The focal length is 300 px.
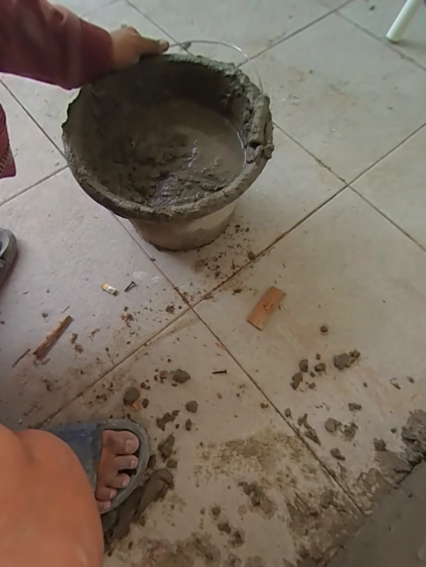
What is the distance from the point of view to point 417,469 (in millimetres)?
432

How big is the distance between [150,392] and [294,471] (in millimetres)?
243

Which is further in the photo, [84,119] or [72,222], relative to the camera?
[72,222]

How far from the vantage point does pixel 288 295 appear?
0.529 meters

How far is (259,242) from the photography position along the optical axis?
22.33 inches

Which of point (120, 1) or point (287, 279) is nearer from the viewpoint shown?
point (287, 279)

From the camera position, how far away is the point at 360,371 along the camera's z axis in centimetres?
48.5

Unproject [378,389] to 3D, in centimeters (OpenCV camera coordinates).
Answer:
(25.9, 16.7, 47.4)

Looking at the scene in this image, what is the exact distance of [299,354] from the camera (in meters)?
0.493

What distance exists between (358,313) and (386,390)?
12.6 cm

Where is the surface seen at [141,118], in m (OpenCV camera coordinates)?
(-0.117, -0.270, 0.494)

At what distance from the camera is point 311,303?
52.5 centimetres

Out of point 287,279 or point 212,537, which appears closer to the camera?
point 212,537

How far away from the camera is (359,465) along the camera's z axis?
441 mm

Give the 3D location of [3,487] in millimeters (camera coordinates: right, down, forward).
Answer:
(-94, 92, 136)

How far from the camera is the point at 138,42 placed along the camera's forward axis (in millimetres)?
427

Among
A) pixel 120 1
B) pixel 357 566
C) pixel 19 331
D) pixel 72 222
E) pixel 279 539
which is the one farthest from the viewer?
pixel 120 1

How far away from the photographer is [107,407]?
467 millimetres

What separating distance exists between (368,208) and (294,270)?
20.5 centimetres

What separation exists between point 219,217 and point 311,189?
0.800ft

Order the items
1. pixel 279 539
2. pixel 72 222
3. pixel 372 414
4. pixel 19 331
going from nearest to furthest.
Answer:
pixel 279 539, pixel 372 414, pixel 19 331, pixel 72 222

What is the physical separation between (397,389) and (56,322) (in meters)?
0.567

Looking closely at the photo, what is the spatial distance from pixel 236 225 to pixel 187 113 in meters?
0.207
